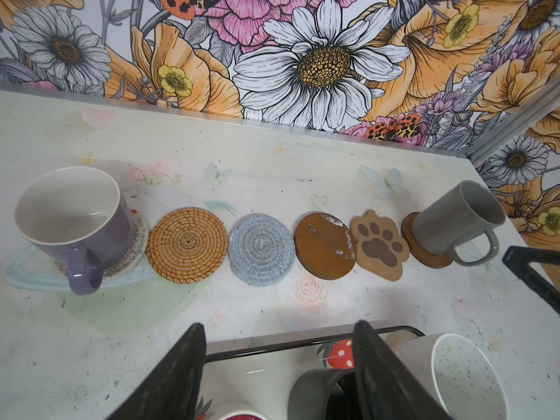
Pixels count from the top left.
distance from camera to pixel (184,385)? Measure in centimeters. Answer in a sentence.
The depth of pixel (184,385) is 8 centimetres.
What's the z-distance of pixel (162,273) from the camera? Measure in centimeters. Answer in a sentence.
The camera sees pixel (162,273) at a depth of 31 centimetres.
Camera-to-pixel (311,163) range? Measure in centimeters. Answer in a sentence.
In camera coordinates, pixel (311,163) has a depth of 50 centimetres.
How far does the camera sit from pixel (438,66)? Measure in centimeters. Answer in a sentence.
Pixel (438,66) lies at roughly 49 centimetres from the camera.
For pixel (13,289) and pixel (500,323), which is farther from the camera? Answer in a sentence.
Of pixel (13,289) and pixel (500,323), the more distant from the viewpoint is pixel (500,323).
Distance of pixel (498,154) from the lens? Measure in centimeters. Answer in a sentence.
In this image, the depth of pixel (498,154) is roughly 68 centimetres.
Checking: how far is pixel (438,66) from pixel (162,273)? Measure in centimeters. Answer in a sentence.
The segment joining pixel (438,66) and pixel (162,273) has a length of 63 centimetres.
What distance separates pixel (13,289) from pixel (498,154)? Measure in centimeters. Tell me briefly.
Straight-line distance, pixel (13,289) to pixel (498,154): 105 centimetres.
